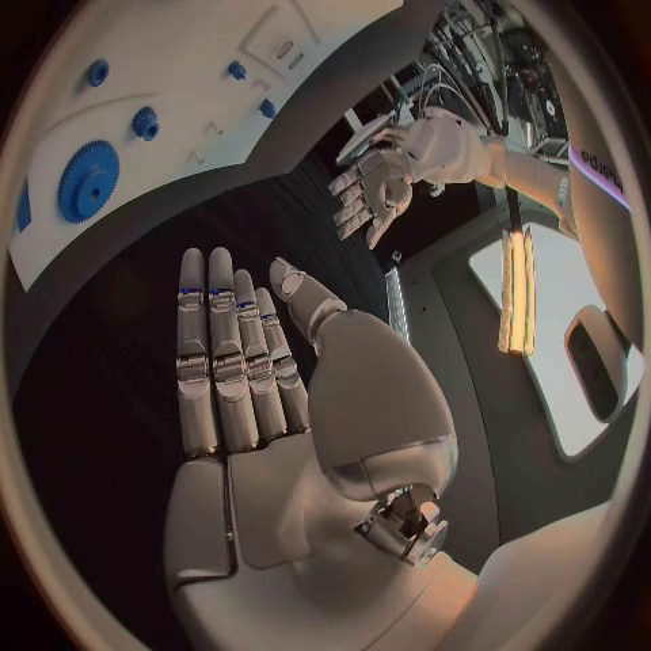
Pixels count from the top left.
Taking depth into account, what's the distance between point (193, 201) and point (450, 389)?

approx. 1.82 m

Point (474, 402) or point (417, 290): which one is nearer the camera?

point (474, 402)

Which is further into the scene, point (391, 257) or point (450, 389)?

point (391, 257)

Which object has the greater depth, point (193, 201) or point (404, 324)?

point (404, 324)

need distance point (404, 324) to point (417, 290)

approx. 0.52 m

